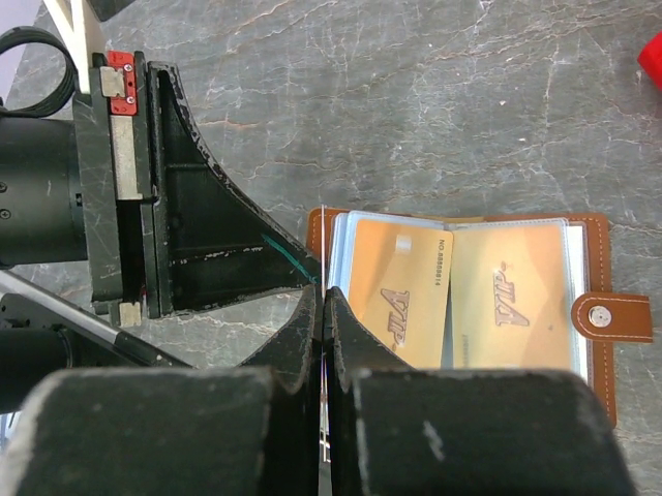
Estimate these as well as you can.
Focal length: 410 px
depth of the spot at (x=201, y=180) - 17 centimeters
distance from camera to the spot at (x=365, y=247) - 21 centimeters
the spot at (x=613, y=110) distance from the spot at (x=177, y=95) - 22 centimeters
